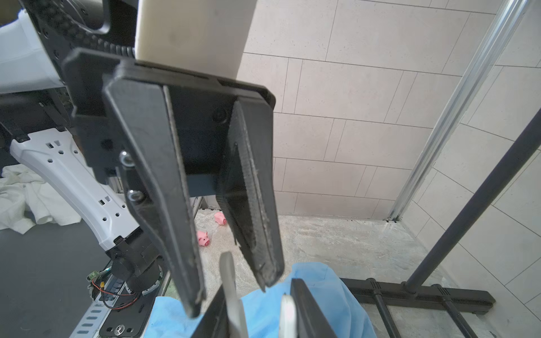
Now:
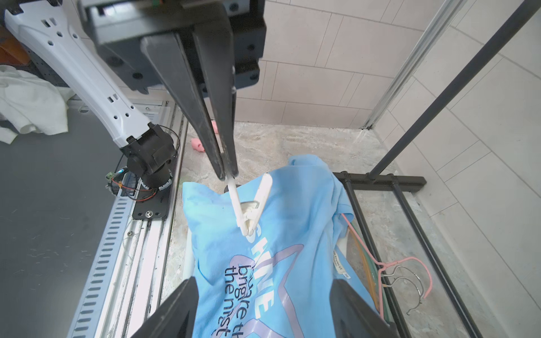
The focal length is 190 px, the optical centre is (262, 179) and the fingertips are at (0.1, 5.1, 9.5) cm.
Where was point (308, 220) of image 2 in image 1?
out of view
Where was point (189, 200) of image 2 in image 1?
[153, 328]
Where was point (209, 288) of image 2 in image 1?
out of view
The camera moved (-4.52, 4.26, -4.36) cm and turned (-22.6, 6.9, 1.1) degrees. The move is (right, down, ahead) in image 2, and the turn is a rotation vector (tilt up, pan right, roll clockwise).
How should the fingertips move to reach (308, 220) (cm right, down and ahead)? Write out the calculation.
In image 1: out of view, so can't triangulate
Depth ≈ 31.7 cm
Right of the camera ≈ 7.8 cm
Down from the camera ≈ 6.4 cm
From the fingertips = (right, down, depth) - fingertips = (7.8, 6.4, 31.7) - (0.1, 5.1, 9.5) = (7.7, 1.3, 22.2) cm
Between the fingers? no
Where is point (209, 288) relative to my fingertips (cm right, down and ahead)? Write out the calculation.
In image 1: out of view, so can't triangulate
Depth ≈ 25.8 cm
Right of the camera ≈ -7.2 cm
Down from the camera ≈ 13.8 cm
From the fingertips = (right, down, depth) - fingertips = (-7.2, 13.8, 25.8) - (0.1, 5.1, 9.5) = (-7.3, 8.7, 16.3) cm
Between the fingers? no
